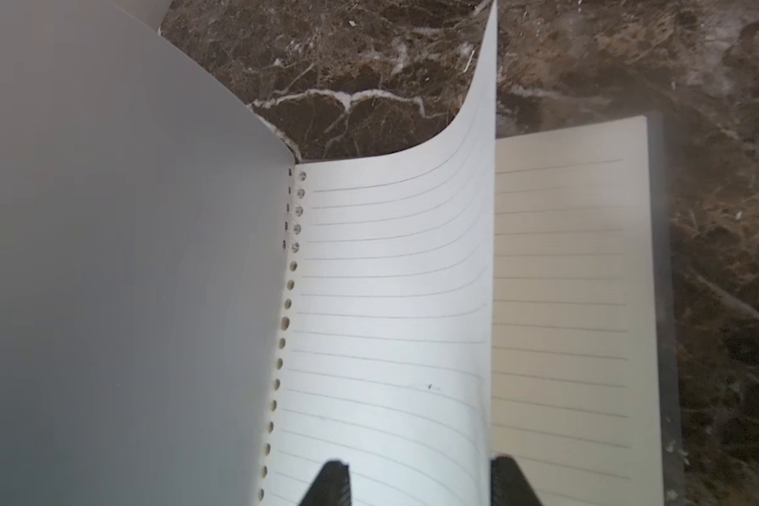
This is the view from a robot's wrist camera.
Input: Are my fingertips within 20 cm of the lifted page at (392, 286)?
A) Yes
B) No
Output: A)
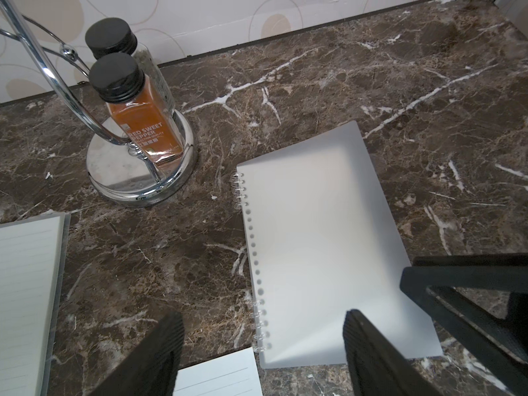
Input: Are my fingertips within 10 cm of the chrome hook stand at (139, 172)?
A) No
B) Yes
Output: A)
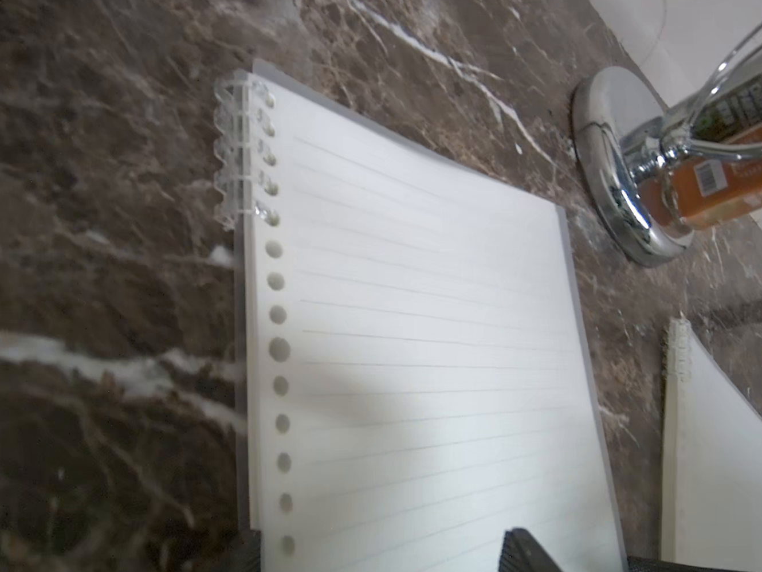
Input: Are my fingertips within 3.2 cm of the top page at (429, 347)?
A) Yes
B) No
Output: B)
